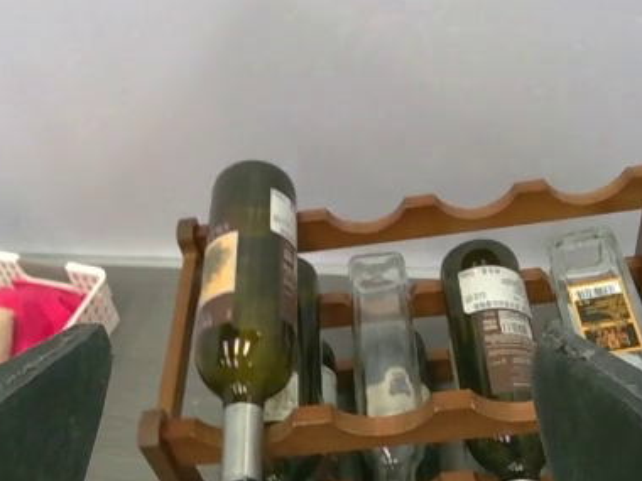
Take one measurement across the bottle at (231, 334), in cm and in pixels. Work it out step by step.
Real size ≈ 7.2 cm
Edge pixels: (196, 331), (295, 341)
Size in pixels = √((295 − 196)² + (341 − 331)²) = 100 px
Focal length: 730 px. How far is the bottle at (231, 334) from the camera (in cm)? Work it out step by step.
Distance from the camera = focal length × real size ÷ size in pixels = 730 × 7.2 ÷ 100 = 52.6 cm
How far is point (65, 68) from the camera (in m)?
0.847
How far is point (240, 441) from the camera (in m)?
0.485
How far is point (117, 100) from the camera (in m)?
0.866
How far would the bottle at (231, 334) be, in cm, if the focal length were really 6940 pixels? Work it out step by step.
Distance from the camera = focal length × real size ÷ size in pixels = 6940 × 7.2 ÷ 100 = 499.7 cm
